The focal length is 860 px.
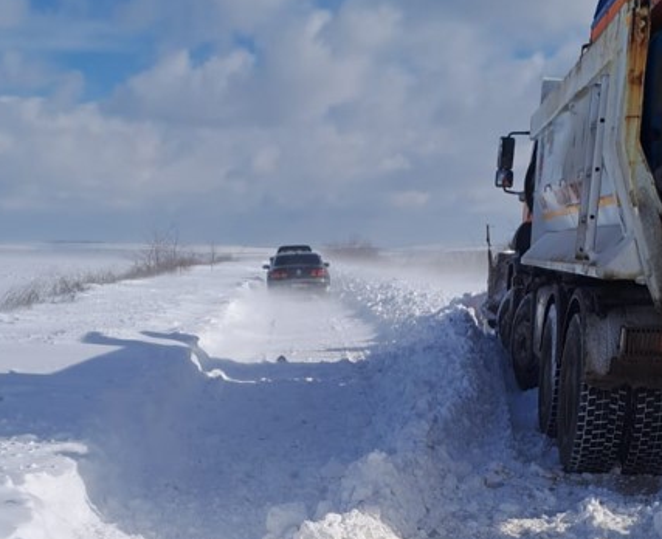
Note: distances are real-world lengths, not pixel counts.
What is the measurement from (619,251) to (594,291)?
732mm

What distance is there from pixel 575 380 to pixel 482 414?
6.56 ft

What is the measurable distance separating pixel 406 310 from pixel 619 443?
507 inches

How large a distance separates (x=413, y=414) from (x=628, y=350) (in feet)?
8.31

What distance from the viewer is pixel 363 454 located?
21.3ft

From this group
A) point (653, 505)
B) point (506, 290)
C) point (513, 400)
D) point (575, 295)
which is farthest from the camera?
point (506, 290)

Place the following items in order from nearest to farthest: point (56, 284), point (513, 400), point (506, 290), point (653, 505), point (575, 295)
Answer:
point (653, 505) < point (575, 295) < point (513, 400) < point (506, 290) < point (56, 284)

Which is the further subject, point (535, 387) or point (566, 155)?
point (535, 387)

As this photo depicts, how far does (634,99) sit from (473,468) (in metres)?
2.95

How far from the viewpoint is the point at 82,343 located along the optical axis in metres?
12.3

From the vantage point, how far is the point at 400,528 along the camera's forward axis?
5.06 meters

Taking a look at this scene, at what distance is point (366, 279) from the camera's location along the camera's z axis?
3860cm

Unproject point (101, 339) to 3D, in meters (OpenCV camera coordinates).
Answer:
(-3.42, 1.05, 12.79)

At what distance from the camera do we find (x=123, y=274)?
45.7 metres

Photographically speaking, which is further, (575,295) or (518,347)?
(518,347)

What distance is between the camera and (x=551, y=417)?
706 centimetres

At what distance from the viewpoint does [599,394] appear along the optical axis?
5.85 m

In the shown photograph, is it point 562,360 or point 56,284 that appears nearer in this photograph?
point 562,360

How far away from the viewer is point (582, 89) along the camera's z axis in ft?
21.6

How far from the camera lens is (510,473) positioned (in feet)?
20.6

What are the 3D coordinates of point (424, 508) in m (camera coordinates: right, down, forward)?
(0.59, 1.52, 5.46)

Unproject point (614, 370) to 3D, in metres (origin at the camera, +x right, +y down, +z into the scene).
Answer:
(1.83, 0.65, 5.52)

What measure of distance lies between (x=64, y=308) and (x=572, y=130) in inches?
584
